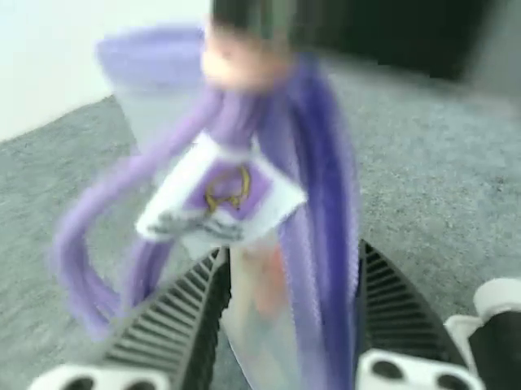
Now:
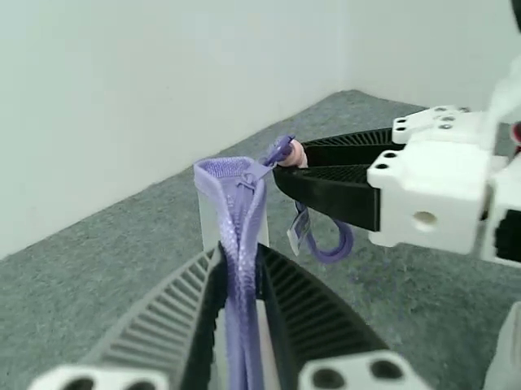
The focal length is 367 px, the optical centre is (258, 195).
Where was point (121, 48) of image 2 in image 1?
out of view
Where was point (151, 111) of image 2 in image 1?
out of view
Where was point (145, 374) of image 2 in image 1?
on the gripper
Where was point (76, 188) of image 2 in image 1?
out of view
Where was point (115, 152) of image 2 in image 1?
out of view
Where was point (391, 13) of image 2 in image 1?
out of view
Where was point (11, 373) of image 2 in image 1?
out of view
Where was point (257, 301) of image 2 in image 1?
moved
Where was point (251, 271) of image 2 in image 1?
moved
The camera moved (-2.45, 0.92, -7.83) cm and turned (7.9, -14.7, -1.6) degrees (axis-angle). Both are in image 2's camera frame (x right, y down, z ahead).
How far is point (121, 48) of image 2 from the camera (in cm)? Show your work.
In image 1: out of view, so can't triangulate
Depth by eye ≈ 49.3 cm
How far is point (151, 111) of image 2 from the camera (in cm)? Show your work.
In image 1: out of view, so can't triangulate
Depth by eye ≈ 55.0 cm
